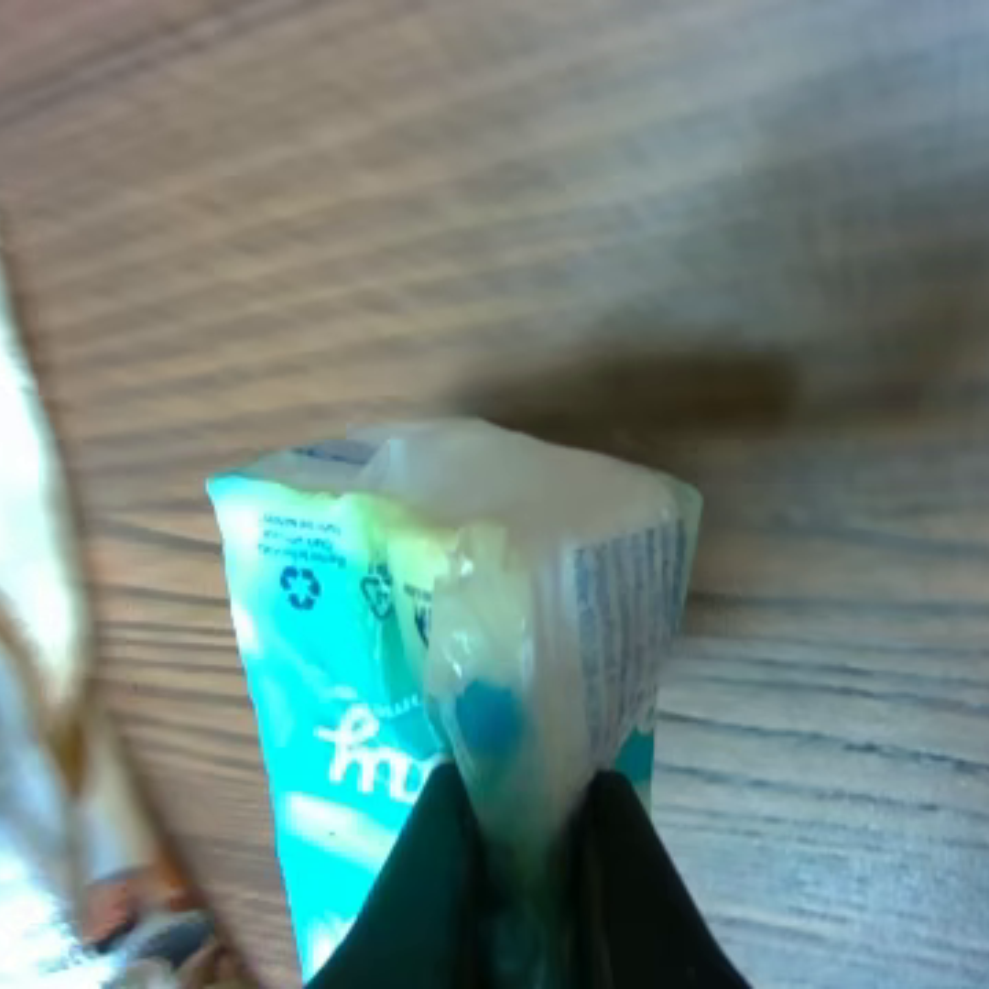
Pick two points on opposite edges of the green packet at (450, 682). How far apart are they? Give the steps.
Real size ≈ 4.9 cm
Edge pixels: (260, 719), (665, 641)
Size in pixels = sqrt((665 - 260)^2 + (719 - 641)^2) = 412 px
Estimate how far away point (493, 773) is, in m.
0.081
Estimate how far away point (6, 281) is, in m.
0.169
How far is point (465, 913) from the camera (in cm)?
6.8
